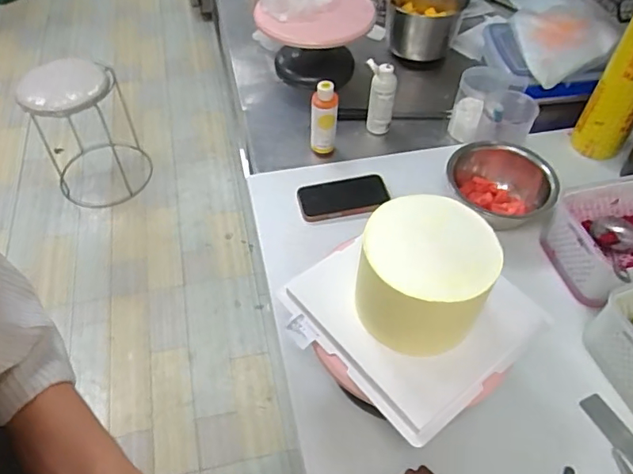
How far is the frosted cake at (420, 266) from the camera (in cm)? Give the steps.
Opposite edges: (428, 194), (428, 357)
True size ≈ 17.1 cm
Size in pixels = 357 − 194 = 163 px
Focal length ≈ 520 px
Depth = focal length × true size ÷ size in pixels = 520 × 17.1 ÷ 163 = 54.6 cm
